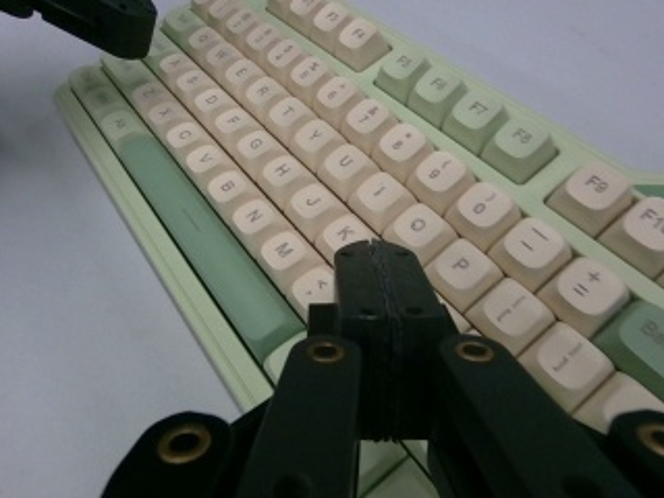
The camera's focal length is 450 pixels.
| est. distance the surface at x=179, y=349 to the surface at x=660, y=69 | 243 mm |
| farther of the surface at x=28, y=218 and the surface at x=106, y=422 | The surface at x=28, y=218 |
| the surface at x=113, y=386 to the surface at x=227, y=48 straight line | 156 mm |
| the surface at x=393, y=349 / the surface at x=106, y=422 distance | 133 mm |
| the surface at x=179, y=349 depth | 169 mm |
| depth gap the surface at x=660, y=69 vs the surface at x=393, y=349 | 133 mm |
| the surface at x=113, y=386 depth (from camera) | 166 mm |
